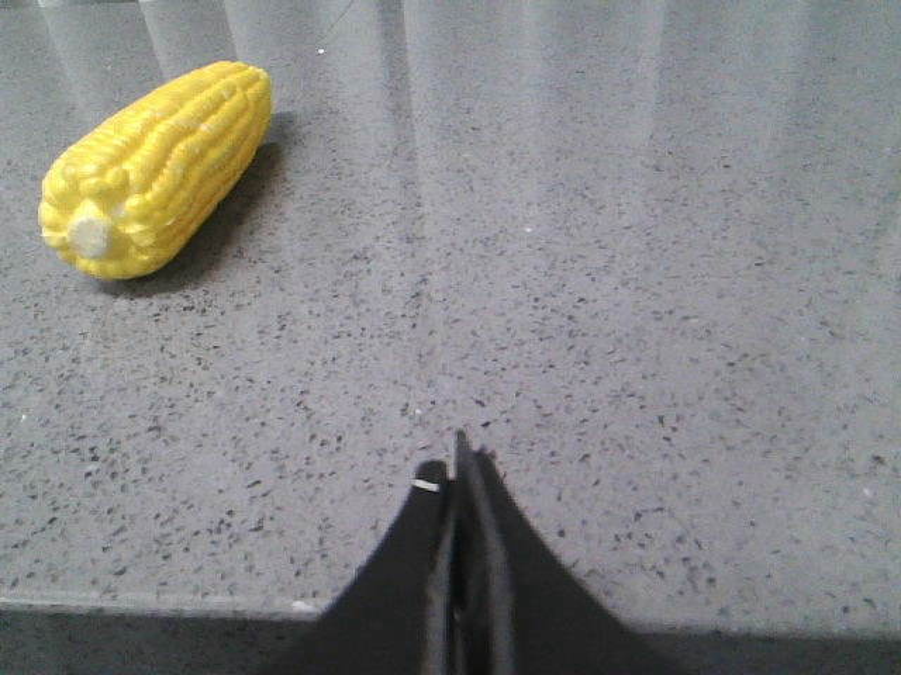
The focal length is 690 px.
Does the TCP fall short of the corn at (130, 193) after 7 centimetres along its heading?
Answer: yes
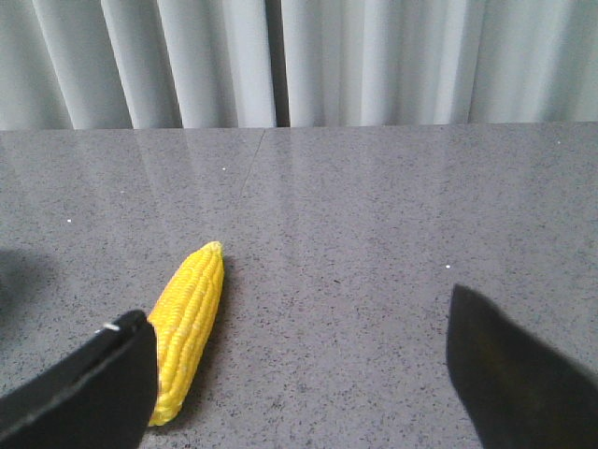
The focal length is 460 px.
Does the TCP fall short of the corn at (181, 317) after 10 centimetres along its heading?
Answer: yes
